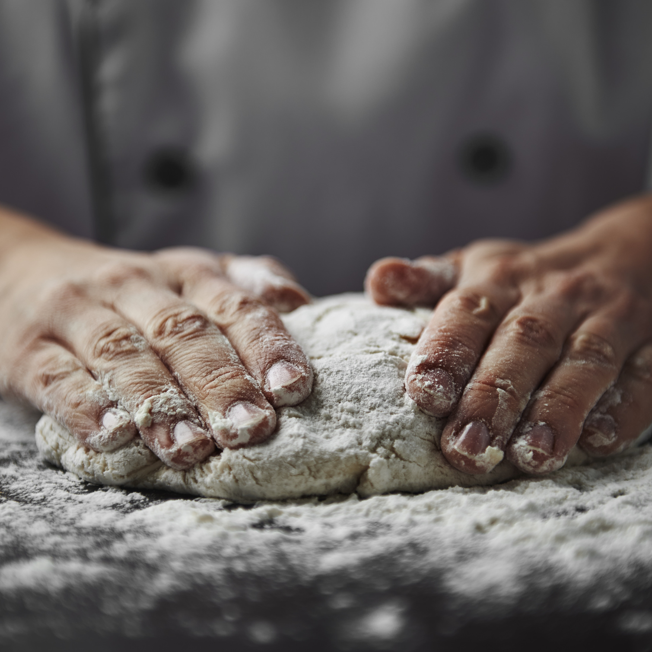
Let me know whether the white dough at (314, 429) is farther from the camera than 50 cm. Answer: No.
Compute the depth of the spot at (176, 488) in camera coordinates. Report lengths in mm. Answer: 398 mm.
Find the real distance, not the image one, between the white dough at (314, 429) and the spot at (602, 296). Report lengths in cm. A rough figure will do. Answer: 19 cm.
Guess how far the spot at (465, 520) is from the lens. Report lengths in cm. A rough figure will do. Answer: 36 cm.
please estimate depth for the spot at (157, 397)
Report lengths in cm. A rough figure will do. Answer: 39 cm.
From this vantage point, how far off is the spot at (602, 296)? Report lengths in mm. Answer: 477 mm.
